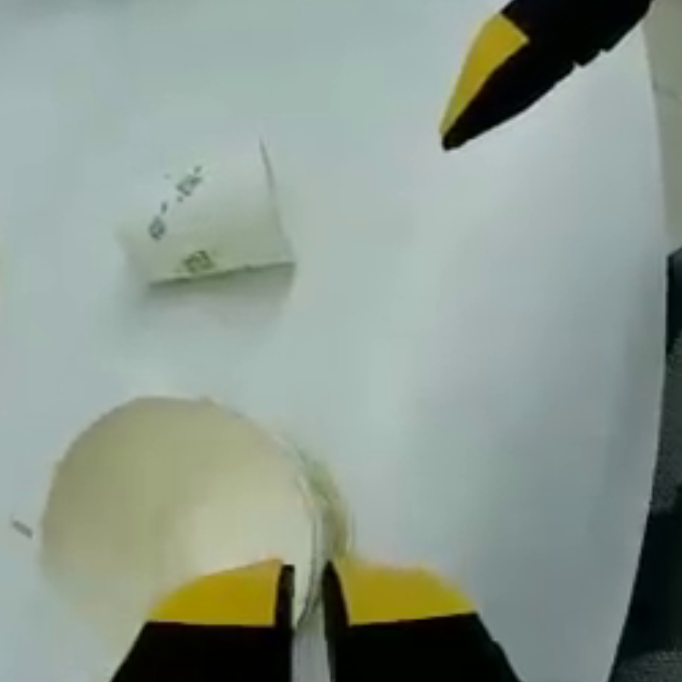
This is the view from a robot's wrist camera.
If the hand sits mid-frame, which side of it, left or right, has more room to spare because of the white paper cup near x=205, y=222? right
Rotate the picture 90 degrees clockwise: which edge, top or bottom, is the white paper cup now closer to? top
